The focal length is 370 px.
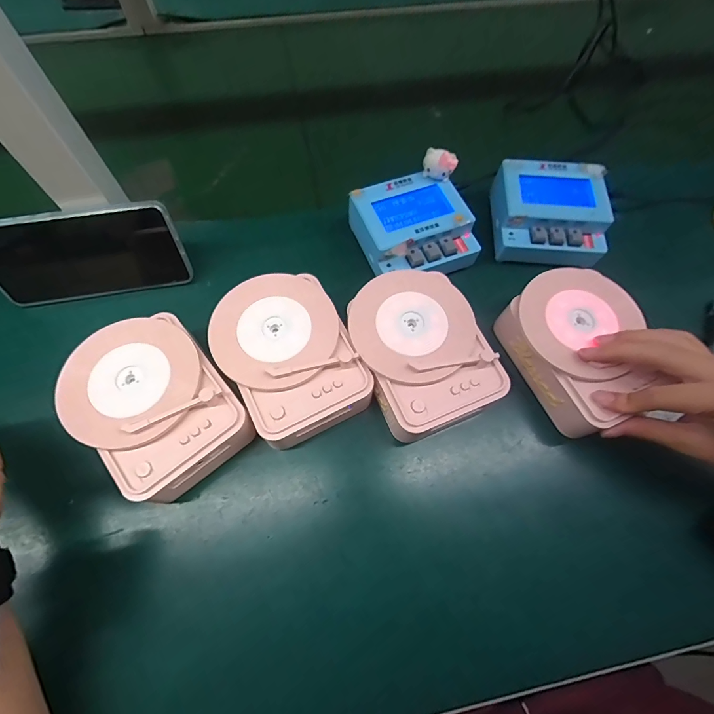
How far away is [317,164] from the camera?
0.451 meters

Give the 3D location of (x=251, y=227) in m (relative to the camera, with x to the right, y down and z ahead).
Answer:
(-0.114, -0.140, 0.397)

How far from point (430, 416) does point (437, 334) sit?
67 mm

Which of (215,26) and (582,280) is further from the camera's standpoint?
(215,26)

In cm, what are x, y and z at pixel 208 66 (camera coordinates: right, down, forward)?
(-24.4, -47.8, 60.5)

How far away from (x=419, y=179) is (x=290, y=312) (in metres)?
0.192

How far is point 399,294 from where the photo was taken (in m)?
0.308

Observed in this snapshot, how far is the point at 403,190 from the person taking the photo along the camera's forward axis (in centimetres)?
36.2

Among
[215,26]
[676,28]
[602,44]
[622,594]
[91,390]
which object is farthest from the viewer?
[676,28]

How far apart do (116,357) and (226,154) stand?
314 millimetres

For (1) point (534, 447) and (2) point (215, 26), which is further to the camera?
(2) point (215, 26)

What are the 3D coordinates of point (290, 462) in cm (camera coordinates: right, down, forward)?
(-5.5, 8.6, 30.2)

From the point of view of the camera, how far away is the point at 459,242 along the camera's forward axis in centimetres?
36.0

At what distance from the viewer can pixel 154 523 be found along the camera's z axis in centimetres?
28.5

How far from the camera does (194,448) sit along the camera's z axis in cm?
26.6

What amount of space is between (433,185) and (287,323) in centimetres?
20.6

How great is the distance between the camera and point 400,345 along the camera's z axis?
0.293m

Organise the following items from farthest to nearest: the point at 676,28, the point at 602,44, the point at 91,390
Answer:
the point at 676,28
the point at 602,44
the point at 91,390

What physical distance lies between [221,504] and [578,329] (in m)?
0.321

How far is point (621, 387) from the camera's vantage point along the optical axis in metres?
0.286

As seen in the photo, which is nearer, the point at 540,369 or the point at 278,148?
the point at 540,369

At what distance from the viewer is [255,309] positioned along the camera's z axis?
0.301 meters

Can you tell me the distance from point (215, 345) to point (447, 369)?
18.2 centimetres
